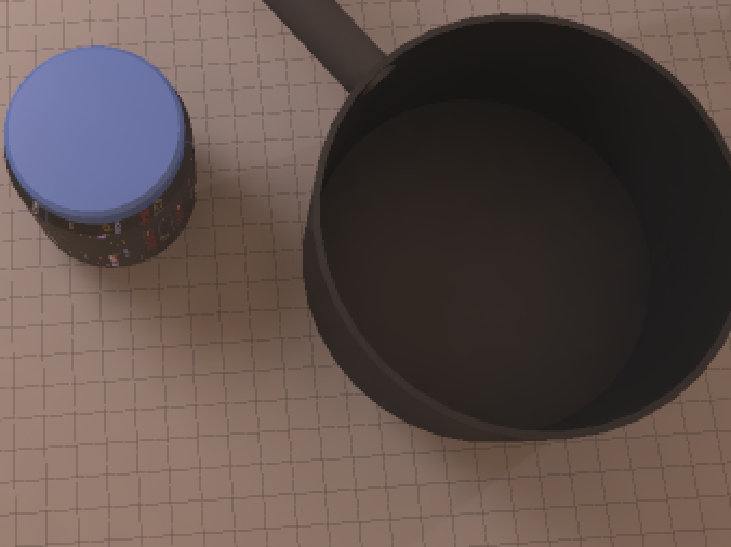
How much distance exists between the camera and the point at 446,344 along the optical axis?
20.71 inches

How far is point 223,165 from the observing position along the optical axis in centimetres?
53.3

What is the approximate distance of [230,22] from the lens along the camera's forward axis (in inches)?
21.52

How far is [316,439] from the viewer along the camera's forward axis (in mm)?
515

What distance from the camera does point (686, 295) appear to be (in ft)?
1.639

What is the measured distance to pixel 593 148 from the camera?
55.1cm

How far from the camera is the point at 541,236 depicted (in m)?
0.541
